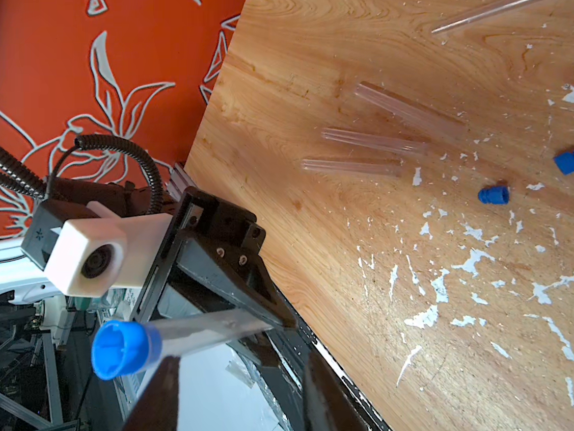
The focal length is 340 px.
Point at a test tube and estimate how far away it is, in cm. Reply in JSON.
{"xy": [376, 142], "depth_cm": 42.6}
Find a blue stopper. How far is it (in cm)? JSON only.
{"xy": [494, 195], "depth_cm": 31.2}
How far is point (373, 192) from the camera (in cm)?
42.2
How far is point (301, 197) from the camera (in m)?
0.510
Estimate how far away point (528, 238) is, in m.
0.300
